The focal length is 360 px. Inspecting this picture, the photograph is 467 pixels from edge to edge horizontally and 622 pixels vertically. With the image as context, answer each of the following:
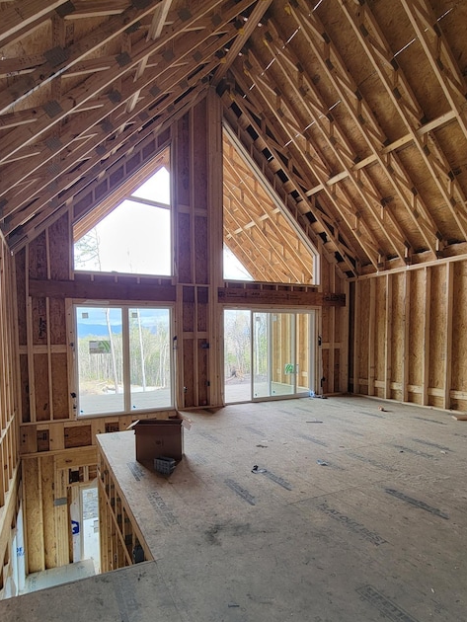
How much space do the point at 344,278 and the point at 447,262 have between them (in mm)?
2527

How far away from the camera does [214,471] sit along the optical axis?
3.87 meters

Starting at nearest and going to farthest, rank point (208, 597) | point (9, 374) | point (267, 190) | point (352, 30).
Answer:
point (208, 597)
point (9, 374)
point (352, 30)
point (267, 190)

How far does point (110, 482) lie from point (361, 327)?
292 inches

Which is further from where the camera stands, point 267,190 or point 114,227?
point 267,190

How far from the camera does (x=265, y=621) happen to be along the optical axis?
177 cm

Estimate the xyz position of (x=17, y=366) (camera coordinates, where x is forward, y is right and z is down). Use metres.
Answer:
(5.86, -3.75, 0.98)

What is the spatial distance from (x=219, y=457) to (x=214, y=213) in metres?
5.41

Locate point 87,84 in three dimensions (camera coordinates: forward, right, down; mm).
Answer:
(3310, -1305, -1962)

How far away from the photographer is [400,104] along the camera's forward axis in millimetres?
6165

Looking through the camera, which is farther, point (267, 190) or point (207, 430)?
point (267, 190)

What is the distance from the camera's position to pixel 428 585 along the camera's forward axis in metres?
2.13

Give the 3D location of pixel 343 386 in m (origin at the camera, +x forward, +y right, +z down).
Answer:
(9.50, 2.81, 2.03)

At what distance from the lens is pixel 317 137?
7996 mm

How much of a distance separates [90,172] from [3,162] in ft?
9.78

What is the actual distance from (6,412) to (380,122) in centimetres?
767

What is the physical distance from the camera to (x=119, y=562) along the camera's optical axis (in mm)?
3160

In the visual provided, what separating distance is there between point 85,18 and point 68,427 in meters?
5.81

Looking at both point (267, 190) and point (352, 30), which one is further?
point (267, 190)

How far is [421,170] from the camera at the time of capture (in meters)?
7.17

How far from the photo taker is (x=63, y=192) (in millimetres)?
5882

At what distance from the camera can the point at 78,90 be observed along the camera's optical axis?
10.7 ft

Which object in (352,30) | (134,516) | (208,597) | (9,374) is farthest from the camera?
(352,30)
